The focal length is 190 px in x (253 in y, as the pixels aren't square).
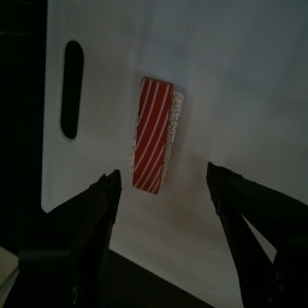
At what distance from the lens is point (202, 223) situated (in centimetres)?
21.1

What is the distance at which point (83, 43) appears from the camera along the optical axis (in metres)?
0.195

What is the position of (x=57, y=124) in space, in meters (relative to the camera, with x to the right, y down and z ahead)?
(-0.120, -0.028, 0.233)

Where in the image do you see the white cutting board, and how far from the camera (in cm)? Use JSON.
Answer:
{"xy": [241, 72], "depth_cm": 16.1}

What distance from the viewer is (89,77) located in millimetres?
203

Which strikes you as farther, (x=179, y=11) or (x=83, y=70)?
(x=83, y=70)

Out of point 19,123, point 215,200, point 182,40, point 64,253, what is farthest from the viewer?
point 19,123

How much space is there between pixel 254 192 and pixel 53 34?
0.728 feet

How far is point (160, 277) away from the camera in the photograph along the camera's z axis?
251 mm

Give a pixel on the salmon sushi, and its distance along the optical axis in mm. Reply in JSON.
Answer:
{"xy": [157, 133], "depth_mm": 163}

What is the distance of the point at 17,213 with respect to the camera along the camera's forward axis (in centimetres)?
30.3

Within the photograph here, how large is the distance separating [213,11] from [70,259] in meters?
0.167

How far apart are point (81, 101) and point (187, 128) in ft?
0.398

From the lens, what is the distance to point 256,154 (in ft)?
0.576

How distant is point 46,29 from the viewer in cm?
20.3

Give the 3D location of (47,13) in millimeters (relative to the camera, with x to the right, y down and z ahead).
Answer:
(-112, -111, 197)

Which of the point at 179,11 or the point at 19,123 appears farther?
the point at 19,123

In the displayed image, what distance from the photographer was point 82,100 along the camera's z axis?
213 millimetres

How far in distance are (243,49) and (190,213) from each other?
13.2 cm
